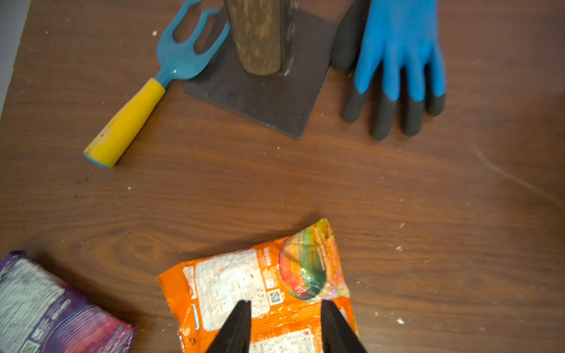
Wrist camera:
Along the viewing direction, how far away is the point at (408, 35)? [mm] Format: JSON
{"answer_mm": 209}
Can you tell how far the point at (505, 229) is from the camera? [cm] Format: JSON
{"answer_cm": 21.2}
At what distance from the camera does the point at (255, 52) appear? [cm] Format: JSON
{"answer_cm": 19.2}
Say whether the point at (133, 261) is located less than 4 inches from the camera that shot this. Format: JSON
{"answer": false}
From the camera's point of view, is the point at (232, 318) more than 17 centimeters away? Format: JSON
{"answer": false}
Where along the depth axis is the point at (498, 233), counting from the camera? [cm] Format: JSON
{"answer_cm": 21.2}
